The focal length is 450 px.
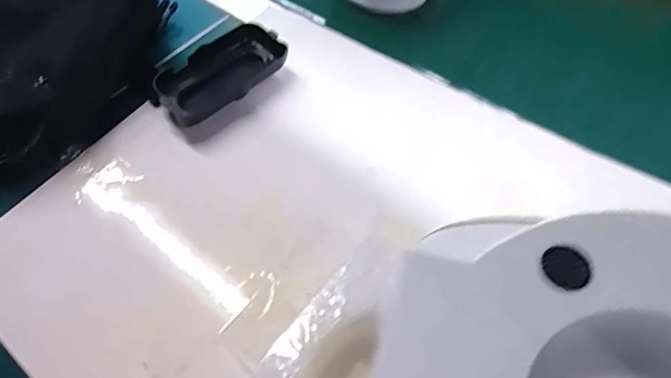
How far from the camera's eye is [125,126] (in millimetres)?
345

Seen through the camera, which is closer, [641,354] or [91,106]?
[641,354]

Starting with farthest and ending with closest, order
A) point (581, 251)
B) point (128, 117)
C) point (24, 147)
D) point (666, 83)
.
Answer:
point (666, 83) > point (128, 117) > point (24, 147) > point (581, 251)

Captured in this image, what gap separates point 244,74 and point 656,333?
315 mm

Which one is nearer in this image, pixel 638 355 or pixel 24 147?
pixel 638 355

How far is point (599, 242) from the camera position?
0.396 feet

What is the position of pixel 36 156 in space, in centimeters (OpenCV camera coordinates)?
(-22.8, -2.4, 31.2)

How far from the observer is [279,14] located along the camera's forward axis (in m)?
0.425

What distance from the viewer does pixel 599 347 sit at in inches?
5.21

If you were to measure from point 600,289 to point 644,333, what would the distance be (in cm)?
2.3

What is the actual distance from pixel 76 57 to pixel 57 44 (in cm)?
1.7

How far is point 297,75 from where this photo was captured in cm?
38.9

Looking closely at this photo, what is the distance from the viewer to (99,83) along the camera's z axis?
1.101ft

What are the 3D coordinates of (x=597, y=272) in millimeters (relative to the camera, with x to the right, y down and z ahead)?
(60, 19, 120)

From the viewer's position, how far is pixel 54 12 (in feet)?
1.004

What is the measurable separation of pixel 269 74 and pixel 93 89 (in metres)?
0.143

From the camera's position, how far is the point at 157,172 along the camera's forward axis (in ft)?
1.095

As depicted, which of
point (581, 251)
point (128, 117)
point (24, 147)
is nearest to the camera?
point (581, 251)

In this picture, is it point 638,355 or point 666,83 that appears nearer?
point 638,355

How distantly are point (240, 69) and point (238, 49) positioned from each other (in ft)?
0.061

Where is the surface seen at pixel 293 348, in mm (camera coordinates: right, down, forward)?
(-24, 81, 238)

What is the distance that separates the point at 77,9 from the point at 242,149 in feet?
0.551

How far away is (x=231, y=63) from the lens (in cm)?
37.4
